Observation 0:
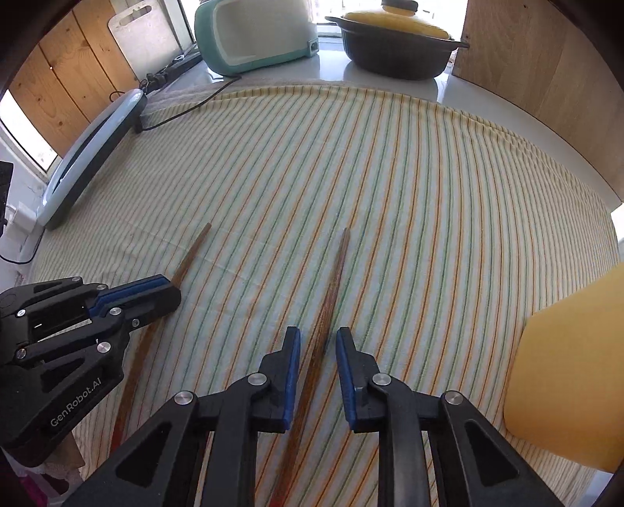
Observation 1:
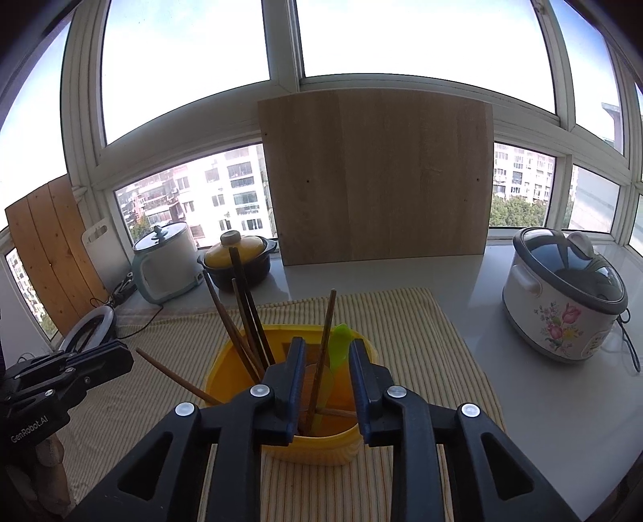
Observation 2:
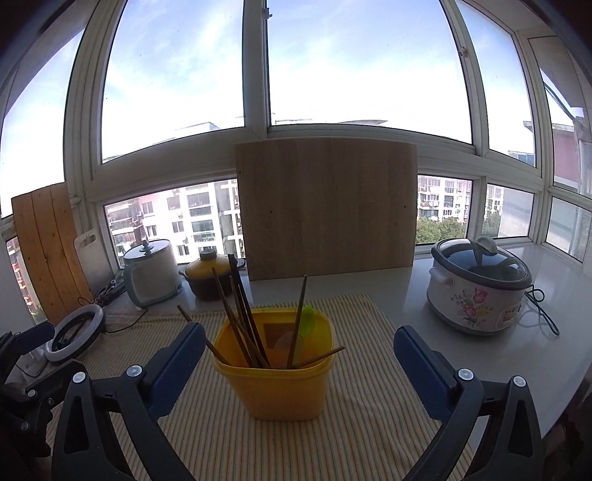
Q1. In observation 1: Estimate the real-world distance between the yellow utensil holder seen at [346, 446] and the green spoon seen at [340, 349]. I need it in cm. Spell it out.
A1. ten centimetres

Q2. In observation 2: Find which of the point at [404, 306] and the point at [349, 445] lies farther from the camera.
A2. the point at [404, 306]

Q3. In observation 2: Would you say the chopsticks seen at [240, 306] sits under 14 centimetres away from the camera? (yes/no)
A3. no

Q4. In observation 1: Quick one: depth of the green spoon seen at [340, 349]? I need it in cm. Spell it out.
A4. twenty-three centimetres

